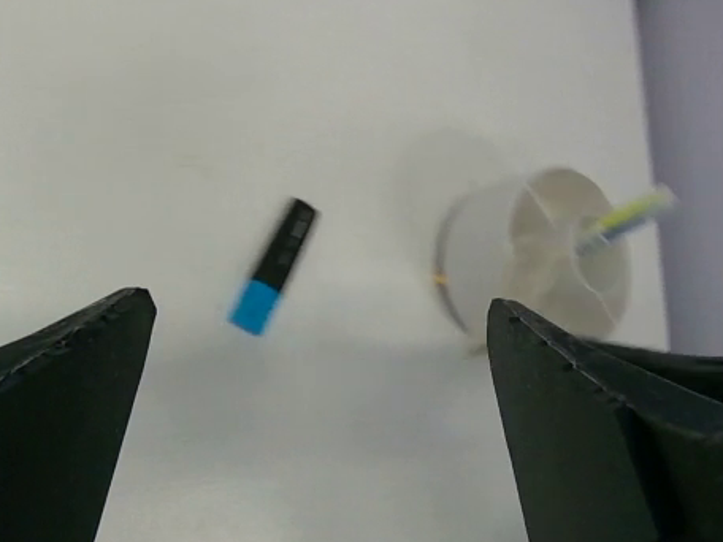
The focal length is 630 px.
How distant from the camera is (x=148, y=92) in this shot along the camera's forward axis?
417 mm

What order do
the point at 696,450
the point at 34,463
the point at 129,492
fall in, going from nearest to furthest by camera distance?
1. the point at 696,450
2. the point at 34,463
3. the point at 129,492

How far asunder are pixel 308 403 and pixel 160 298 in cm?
13.3

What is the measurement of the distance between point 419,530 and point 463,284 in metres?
0.199

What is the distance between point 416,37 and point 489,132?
0.114 metres

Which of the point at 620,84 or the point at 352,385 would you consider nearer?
the point at 352,385

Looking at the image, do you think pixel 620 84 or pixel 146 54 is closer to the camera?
pixel 146 54

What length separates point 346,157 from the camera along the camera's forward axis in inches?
19.73

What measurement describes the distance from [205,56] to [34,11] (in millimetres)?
114

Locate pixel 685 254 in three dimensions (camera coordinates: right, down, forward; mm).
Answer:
(390, -20, 757)

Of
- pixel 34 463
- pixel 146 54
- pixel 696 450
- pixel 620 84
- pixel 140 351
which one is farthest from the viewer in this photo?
pixel 620 84

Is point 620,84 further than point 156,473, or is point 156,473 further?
point 620,84

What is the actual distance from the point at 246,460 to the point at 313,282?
0.135 meters

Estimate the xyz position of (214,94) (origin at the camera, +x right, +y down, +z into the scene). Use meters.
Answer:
(-0.107, -0.129, 0.444)

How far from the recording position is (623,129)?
71.9 cm

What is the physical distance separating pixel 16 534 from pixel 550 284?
0.438 metres

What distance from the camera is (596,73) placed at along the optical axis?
702 mm

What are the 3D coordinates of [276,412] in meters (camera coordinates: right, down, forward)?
(-0.061, 0.101, 0.447)

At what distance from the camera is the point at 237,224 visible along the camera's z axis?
444 millimetres

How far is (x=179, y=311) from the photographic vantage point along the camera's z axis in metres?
0.416

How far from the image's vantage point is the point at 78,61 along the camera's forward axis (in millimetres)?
392

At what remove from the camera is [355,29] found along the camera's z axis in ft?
1.707

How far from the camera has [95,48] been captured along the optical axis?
400mm
